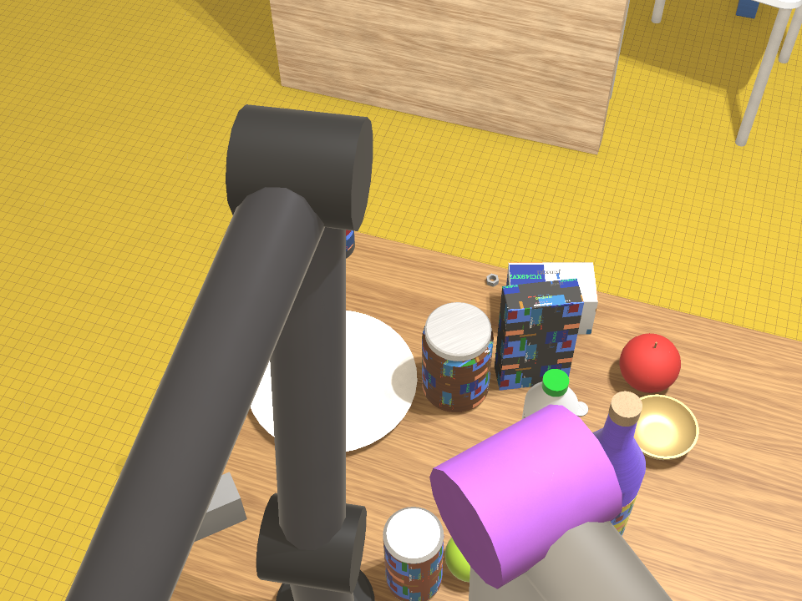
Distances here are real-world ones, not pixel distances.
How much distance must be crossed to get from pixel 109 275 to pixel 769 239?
1.602 meters

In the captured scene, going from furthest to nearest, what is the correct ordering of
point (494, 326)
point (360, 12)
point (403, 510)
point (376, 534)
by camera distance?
point (360, 12)
point (494, 326)
point (376, 534)
point (403, 510)

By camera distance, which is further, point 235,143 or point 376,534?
point 376,534

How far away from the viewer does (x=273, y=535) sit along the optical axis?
0.992 metres

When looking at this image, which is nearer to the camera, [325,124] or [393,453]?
[325,124]

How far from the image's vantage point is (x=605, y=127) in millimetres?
2760

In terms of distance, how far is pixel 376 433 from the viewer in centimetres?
131.1

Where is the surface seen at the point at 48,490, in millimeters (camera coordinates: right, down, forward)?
(-729, 393, 2127)

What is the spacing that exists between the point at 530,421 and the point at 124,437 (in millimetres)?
1664

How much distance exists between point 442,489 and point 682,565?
2.067 feet

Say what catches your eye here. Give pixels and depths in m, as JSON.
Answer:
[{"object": "jar", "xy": [456, 356], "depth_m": 1.243}, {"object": "bowl", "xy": [665, 427], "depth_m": 1.321}]

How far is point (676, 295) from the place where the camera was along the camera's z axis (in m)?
2.410

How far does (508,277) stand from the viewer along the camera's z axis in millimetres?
1404

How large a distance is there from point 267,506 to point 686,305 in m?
1.605

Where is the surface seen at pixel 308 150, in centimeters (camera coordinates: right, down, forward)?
(-6.6, -10.7, 73.4)

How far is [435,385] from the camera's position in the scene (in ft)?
4.277

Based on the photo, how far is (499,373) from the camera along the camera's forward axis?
1.342 metres

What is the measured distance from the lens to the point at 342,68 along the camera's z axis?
2.750 meters
